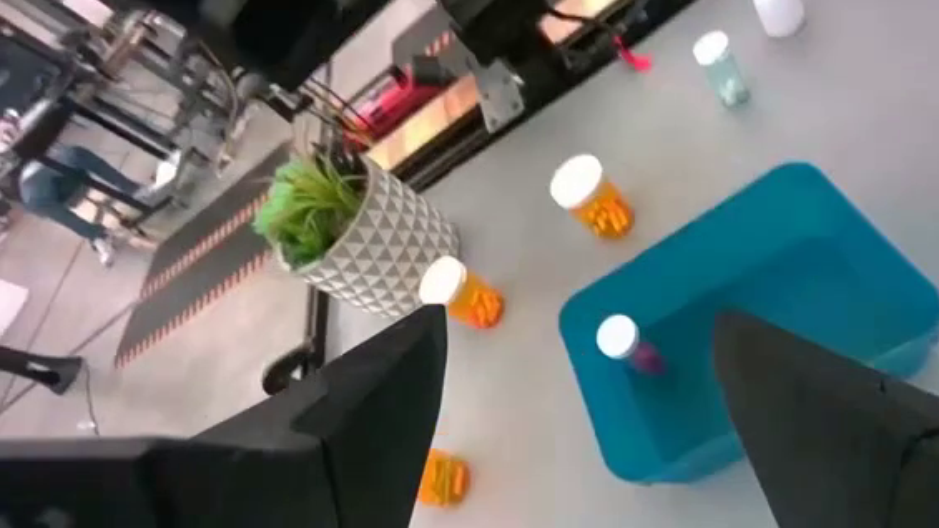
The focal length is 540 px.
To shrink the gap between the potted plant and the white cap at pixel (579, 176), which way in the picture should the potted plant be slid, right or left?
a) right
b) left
a
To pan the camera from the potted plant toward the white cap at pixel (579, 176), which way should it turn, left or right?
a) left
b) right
b
